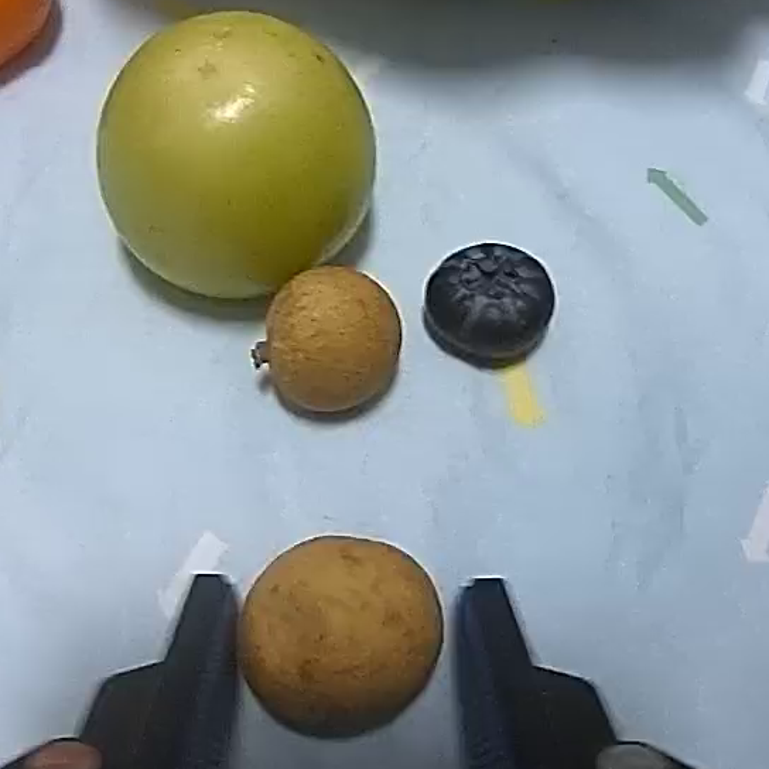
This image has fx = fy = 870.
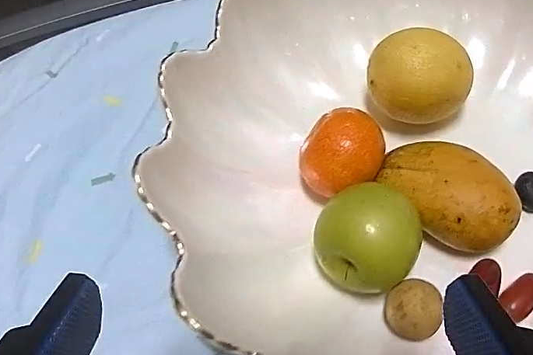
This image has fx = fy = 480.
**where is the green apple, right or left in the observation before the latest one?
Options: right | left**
left

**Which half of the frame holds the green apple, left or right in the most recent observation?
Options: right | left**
right

